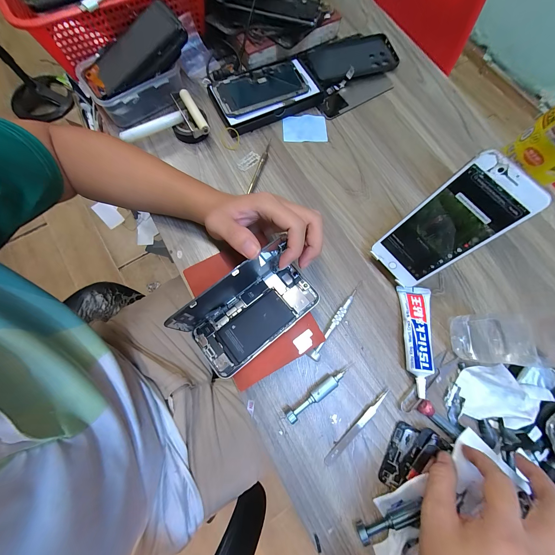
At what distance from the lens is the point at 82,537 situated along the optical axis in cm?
19.2

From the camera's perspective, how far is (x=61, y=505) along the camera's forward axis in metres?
0.193

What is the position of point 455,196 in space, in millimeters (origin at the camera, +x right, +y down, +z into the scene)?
(186, -86, 247)

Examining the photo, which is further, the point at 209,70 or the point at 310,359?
the point at 209,70

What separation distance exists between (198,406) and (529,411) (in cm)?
47.6

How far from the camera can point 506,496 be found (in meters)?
0.204

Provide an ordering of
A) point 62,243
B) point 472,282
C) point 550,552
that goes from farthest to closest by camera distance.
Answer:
point 62,243 > point 472,282 > point 550,552

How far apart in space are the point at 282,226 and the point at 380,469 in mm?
304

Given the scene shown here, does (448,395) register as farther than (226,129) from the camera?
No

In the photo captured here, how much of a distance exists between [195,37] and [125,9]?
11.1cm

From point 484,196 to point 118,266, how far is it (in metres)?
1.273

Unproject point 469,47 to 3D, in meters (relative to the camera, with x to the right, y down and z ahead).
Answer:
(1.037, -1.242, 1.268)

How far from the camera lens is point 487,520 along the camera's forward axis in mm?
195

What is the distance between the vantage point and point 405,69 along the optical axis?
429 mm

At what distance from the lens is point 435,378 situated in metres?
0.304

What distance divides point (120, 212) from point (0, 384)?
3.793ft

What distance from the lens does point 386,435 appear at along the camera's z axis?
11.38 inches

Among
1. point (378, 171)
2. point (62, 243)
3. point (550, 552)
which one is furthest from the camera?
point (62, 243)

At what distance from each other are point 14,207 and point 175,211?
0.544ft

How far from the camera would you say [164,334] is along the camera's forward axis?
1.485ft

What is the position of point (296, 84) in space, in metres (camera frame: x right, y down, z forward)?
(0.033, -0.336, 0.410)

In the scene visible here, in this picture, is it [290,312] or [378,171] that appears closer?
[290,312]

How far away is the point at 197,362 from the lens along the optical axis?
1.549 ft
